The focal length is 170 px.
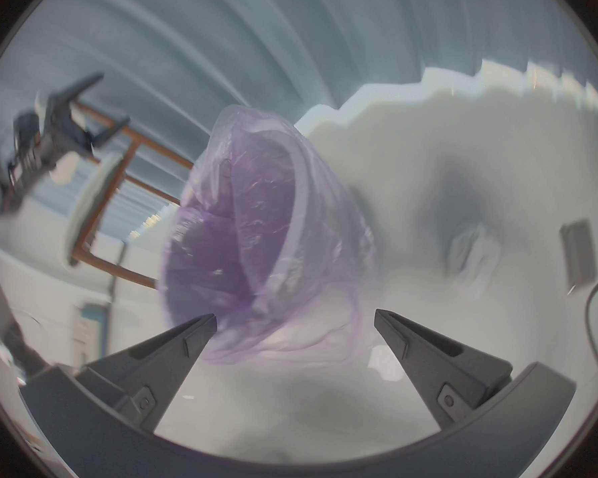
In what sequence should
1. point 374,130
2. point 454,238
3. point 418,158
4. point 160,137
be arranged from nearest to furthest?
point 454,238 < point 418,158 < point 374,130 < point 160,137

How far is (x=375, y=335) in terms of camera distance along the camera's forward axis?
24.5 centimetres

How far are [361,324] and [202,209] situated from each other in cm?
30.6

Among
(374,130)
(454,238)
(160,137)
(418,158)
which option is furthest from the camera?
(160,137)

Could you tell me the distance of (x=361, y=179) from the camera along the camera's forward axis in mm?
345

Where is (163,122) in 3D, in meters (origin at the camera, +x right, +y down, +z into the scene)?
(-0.501, -0.425, 0.449)

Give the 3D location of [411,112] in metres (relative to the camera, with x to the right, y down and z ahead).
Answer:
(0.275, -0.304, 0.309)

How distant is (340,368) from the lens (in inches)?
9.77

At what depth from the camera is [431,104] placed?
0.28 meters

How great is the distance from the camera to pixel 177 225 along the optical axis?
0.715 ft

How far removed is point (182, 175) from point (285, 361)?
2.861 feet

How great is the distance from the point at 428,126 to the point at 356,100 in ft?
0.81

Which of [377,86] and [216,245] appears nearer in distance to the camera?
[216,245]

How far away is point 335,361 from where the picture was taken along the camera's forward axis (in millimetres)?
257

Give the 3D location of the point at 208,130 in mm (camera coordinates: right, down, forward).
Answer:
(-310, -371, 485)

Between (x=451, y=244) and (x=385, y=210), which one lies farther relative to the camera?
(x=385, y=210)

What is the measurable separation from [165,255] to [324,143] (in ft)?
1.50

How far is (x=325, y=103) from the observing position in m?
0.44

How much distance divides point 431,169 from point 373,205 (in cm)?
13.6

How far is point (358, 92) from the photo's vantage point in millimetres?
398

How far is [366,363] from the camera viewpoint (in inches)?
9.09

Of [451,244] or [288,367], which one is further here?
[288,367]

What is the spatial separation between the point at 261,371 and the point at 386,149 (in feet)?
1.83
